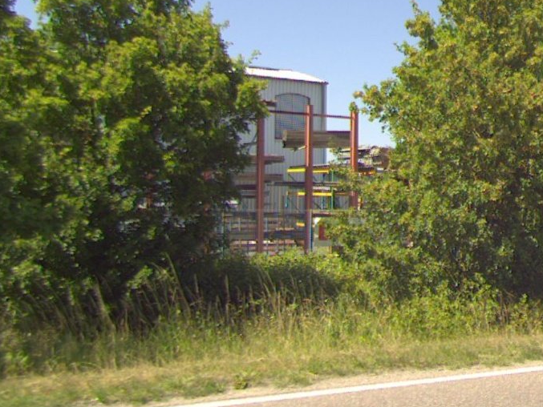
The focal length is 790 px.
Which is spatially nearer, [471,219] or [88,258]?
[471,219]

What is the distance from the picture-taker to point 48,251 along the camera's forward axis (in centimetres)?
1410

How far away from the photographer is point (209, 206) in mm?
16432

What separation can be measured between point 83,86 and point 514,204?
7256 mm

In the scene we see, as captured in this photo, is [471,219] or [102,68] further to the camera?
[102,68]

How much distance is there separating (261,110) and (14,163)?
732 centimetres

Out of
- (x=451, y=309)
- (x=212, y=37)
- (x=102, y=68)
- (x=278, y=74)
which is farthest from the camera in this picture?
(x=278, y=74)

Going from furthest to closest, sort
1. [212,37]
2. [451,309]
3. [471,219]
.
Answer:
[212,37] > [471,219] > [451,309]

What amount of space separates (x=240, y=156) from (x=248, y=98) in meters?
1.58

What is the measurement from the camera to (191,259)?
15.1 meters

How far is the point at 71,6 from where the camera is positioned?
48.4 ft

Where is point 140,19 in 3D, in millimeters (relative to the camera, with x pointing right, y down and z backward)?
(-2211, -3151, -14992)

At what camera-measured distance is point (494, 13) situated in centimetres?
1339

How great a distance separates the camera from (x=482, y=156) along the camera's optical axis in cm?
1239

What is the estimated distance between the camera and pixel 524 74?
11.8 m

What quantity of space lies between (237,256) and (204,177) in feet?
12.0

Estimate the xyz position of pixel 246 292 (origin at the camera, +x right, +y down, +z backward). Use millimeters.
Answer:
(-427, 1754, -16730)

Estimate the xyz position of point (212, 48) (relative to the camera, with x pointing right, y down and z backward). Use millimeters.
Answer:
(-1041, -2840, -15710)

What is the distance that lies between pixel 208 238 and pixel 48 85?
13.1ft

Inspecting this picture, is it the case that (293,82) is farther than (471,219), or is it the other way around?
(293,82)

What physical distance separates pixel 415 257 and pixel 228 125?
5071 millimetres

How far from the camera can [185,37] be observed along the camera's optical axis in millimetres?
14702

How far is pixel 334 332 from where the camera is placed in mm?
10474
